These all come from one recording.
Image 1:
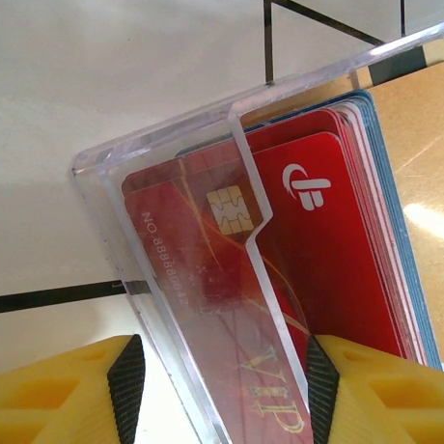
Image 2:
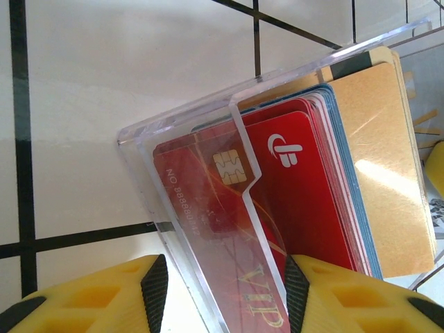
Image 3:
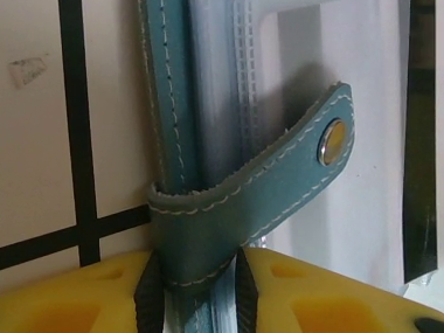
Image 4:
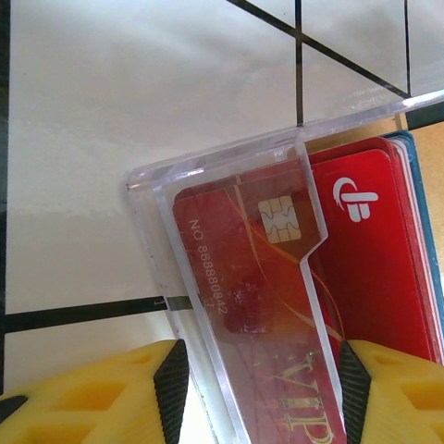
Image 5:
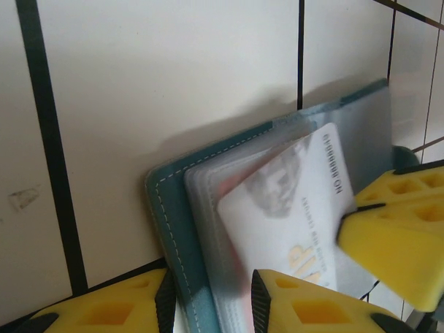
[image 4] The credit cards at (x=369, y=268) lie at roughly 3.2 inches from the camera.
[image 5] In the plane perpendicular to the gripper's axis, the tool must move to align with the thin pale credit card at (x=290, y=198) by 1.0 inches to the right and 0.9 inches up.
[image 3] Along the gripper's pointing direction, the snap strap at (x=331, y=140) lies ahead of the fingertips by 0.3 inches.
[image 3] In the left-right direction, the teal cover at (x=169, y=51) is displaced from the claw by 0.2 inches to the left.
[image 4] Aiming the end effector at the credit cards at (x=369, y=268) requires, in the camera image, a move up.
